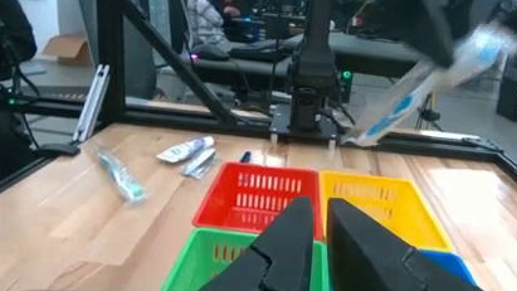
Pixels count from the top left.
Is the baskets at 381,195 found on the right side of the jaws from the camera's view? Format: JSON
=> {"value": true}
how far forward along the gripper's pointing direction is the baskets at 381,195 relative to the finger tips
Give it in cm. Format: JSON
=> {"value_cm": 34.2}
